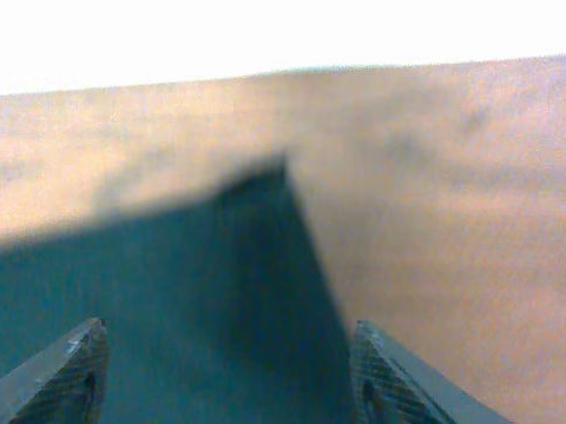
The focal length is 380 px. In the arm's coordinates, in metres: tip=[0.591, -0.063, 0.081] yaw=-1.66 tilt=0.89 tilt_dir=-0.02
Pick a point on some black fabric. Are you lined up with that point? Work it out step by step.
Black fabric: at (198, 276)
Going straight down, the gripper lands at: (245, 372)
Error right in the image ≈ -0.023 m
Error up in the image ≈ 0.045 m
Image right, in the arm's axes = (cos(yaw), sin(yaw)) = (cos(-1.66), sin(-1.66)) = (-0.089, -0.996)
Image up, in the arm's axes = (-sin(yaw), cos(yaw)) = (0.996, -0.089)
Move = error right · image right + error up · image up = -0.023 · (-0.089, -0.996) + 0.045 · (0.996, -0.089) = (0.047, 0.019) m
New position = tip + move = (0.591, -0.063) + (0.047, 0.019) = (0.638, -0.044) m
Distance to move = √(0.047² + 0.019²) = 0.051 m
Lined up (within 0.02 m)? 0.051 ≥ 0.02, so no
